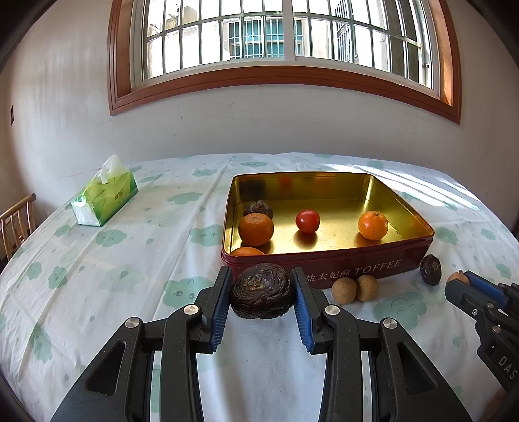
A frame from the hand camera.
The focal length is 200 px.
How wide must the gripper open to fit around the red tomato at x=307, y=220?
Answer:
Approximately 3.1 centimetres.
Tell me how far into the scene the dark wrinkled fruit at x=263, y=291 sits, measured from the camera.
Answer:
Approximately 10.0 centimetres.
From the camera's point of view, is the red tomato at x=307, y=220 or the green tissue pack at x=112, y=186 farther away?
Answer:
The green tissue pack.
